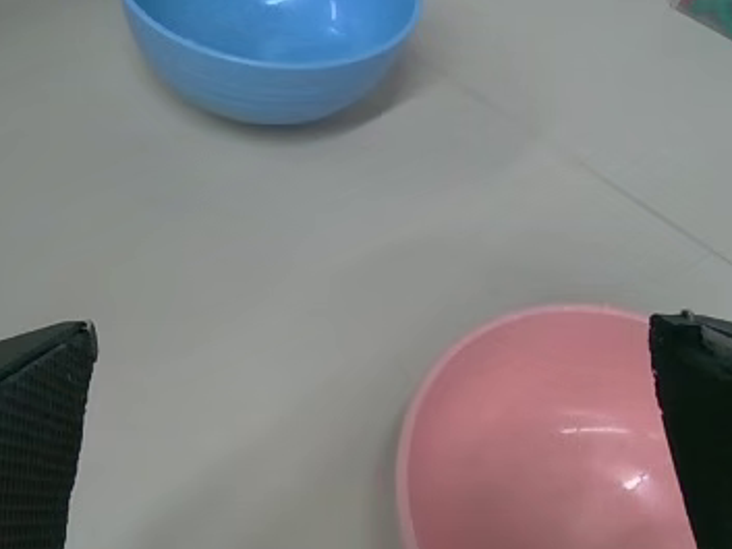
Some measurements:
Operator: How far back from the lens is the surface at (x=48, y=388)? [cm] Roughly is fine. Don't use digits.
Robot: eight centimetres
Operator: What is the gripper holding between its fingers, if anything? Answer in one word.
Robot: Nothing
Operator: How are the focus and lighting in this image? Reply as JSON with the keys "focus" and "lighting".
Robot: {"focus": "somewhat soft", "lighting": "even, with soft shadows and a few bright reflections"}
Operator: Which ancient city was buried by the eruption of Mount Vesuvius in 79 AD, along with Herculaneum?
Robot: Pompeii
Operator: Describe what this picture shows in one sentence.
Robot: Two dark gripper fingers reach in from the left and right edges above a pale surface with a pink bowl at the lower right and a blue bowl at the top.
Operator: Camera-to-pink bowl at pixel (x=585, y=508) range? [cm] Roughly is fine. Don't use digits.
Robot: twenty-seven centimetres
